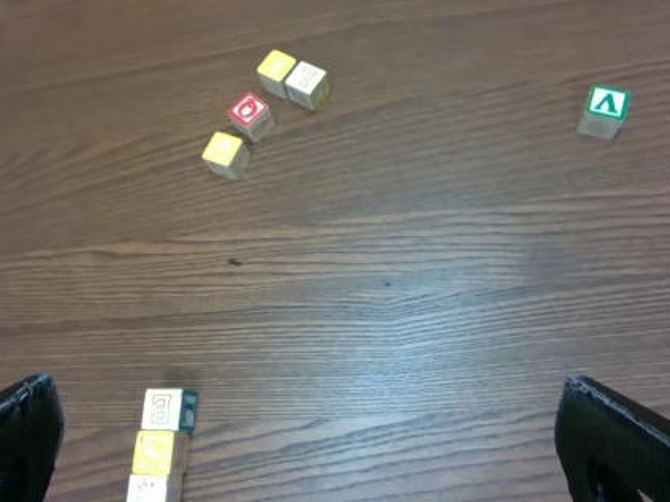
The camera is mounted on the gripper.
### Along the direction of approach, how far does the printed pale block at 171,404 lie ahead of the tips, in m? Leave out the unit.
0.222

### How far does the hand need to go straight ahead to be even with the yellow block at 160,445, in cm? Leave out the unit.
20.2

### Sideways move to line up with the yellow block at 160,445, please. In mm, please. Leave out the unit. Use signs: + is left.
109

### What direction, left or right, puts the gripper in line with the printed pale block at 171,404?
left

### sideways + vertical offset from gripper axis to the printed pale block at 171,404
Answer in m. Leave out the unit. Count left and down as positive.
[0.104, 0.222]

